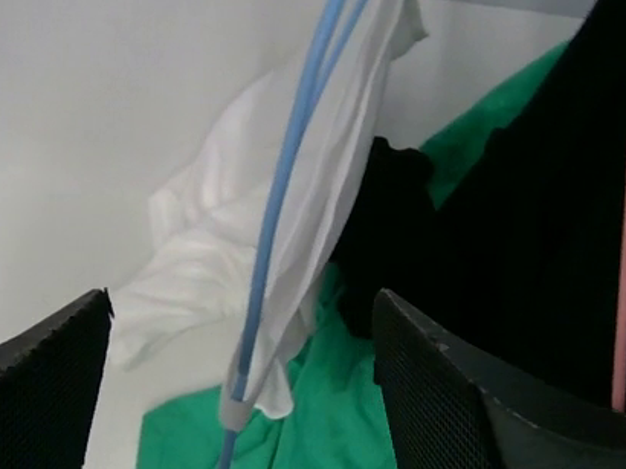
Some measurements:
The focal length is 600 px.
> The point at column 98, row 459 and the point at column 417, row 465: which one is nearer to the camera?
The point at column 417, row 465.
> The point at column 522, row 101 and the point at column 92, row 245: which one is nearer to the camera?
The point at column 522, row 101.
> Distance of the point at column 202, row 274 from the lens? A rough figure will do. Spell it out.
Fifty-one centimetres.
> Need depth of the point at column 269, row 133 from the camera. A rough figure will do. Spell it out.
Fifty-six centimetres.
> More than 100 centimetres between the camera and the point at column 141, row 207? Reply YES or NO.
NO.
